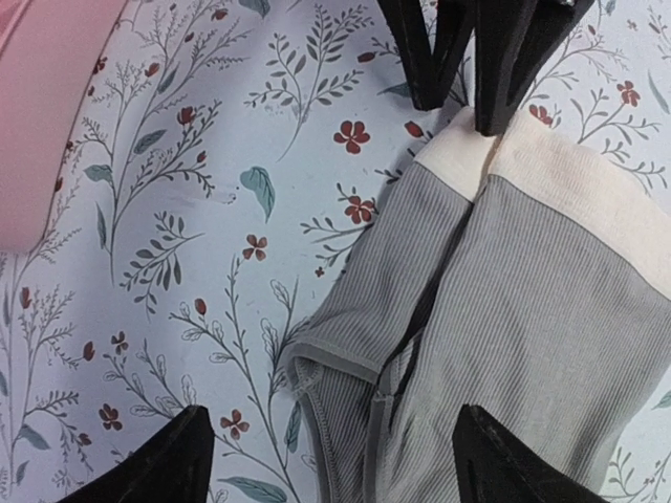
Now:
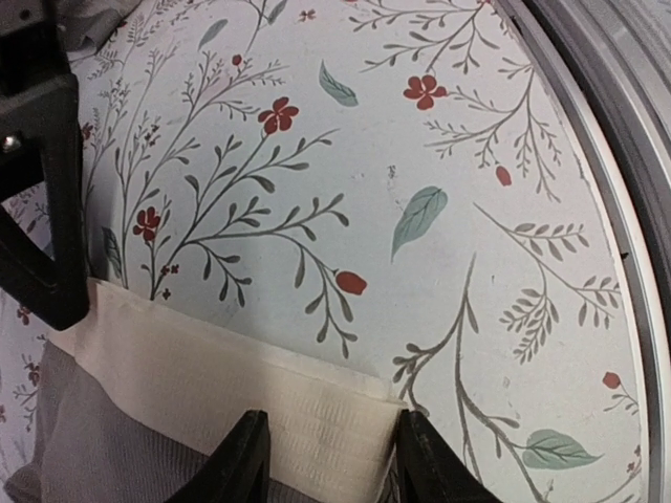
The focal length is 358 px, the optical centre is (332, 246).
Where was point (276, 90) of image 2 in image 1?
[625, 73]
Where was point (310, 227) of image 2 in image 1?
[650, 179]
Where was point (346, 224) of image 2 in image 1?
[666, 187]
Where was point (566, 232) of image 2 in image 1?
out of view
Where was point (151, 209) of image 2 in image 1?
[543, 108]
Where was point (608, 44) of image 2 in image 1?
out of view
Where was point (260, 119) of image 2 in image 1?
[618, 89]
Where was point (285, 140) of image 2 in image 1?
[635, 114]
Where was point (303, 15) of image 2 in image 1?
[629, 23]
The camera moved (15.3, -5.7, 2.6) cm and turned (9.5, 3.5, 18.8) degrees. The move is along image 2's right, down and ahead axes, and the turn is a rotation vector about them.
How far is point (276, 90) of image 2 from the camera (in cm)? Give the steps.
Same point in image 1: (625, 73)
Lens distortion: too large to triangulate
Estimated depth ≈ 15.0 cm
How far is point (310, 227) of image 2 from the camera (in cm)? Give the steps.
Same point in image 1: (650, 179)
Lens distortion: too large to triangulate
Estimated depth ≈ 12.9 cm
